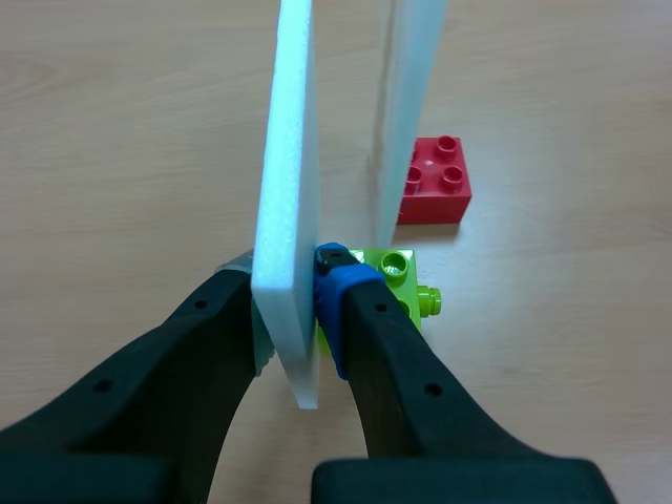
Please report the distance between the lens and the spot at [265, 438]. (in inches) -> 5.9 in
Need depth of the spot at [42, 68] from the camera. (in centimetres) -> 24.8 cm
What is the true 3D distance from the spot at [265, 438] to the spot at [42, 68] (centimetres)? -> 25.8 cm
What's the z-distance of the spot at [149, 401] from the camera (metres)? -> 0.064 m
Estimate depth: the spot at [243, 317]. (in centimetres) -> 9.8 cm
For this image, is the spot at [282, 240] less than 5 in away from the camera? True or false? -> true
